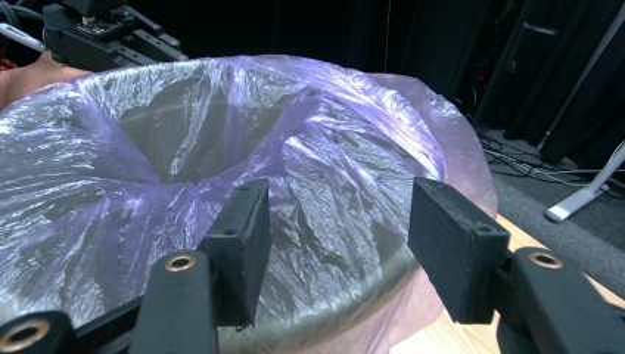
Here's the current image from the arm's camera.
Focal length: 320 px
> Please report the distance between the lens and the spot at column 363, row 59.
~1503 millimeters
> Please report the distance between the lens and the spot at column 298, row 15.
~1322 millimeters
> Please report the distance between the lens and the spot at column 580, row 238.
~1324 millimeters
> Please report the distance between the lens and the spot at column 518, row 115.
~1859 millimeters
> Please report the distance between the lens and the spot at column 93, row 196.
~142 millimeters
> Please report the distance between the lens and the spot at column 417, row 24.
~1417 millimeters
